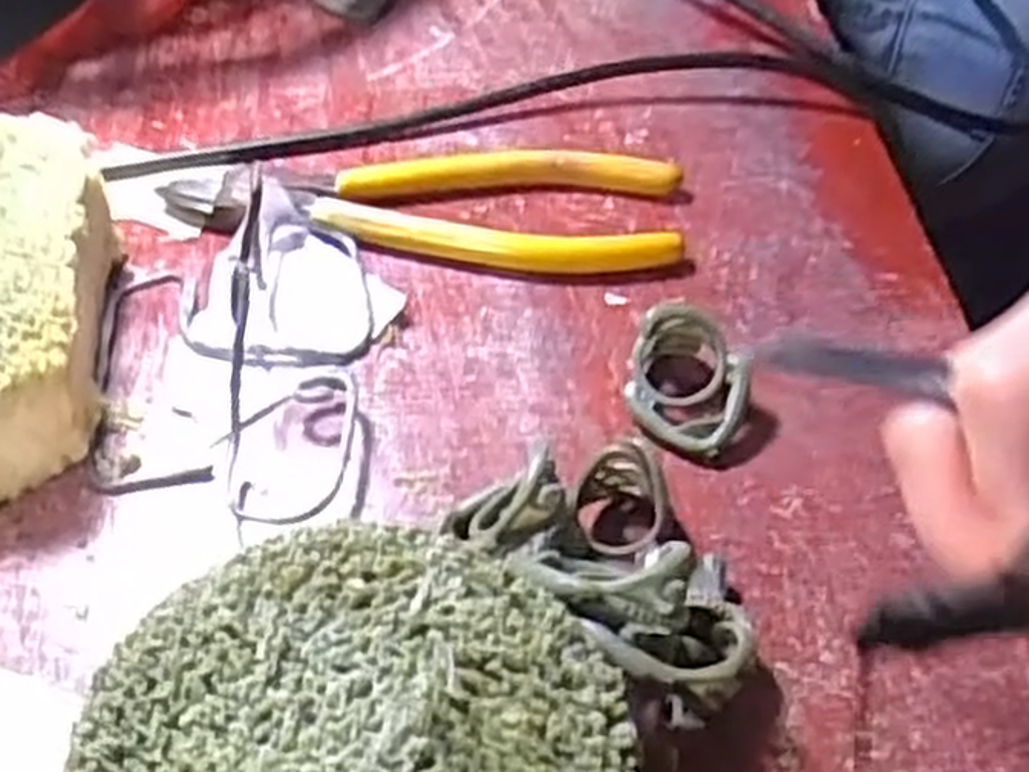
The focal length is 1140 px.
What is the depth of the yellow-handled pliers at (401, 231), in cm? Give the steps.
Edges: (157, 191), (682, 191)
Actual span across the view ≈ 16.0 cm
Span in the image = 682 − 157 = 525 px
Depth = focal length × actual span ÷ span in the image = 1140 × 16.0 ÷ 525 = 34.7 cm
